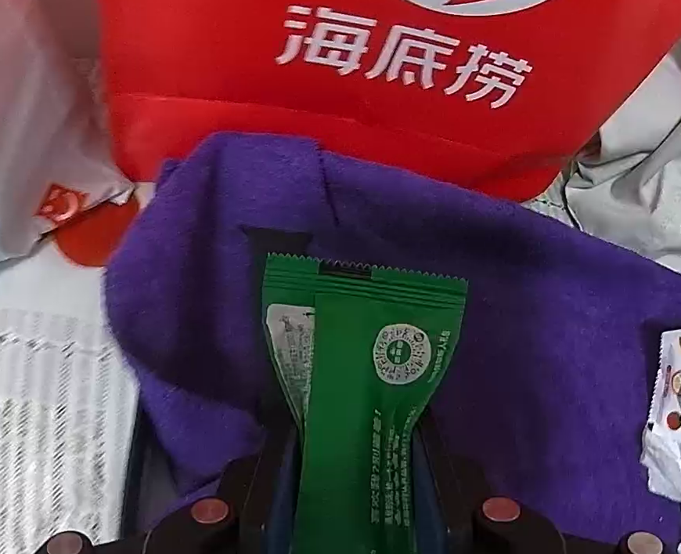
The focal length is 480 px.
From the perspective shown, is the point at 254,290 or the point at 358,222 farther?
the point at 358,222

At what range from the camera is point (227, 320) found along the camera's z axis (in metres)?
0.18

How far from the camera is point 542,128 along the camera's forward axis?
0.20 m

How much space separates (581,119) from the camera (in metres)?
0.20

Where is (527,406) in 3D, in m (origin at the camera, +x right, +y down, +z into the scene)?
(0.088, 0.061, 0.210)

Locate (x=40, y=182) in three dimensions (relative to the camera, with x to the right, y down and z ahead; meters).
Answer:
(-0.125, -0.041, 0.170)

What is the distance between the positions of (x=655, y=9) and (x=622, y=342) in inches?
7.39

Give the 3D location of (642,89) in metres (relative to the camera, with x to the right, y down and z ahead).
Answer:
(0.164, -0.105, 0.211)

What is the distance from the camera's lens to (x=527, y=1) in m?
0.14

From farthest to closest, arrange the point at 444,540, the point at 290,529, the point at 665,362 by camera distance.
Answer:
the point at 665,362 → the point at 290,529 → the point at 444,540

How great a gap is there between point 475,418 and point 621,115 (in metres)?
0.18

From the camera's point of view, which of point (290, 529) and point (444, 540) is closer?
point (444, 540)

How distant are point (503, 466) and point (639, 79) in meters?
0.19

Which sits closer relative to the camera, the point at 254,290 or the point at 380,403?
the point at 380,403

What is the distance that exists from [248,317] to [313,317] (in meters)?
0.07

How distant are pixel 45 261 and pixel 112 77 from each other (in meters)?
0.08

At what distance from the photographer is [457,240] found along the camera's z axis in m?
0.22

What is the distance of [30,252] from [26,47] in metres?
0.09

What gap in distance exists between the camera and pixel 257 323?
185 mm

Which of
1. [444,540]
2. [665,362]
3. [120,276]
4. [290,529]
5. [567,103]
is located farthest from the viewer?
[665,362]

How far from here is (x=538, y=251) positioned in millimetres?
232

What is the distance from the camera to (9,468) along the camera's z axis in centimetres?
13.7

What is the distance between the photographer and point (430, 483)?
85 mm
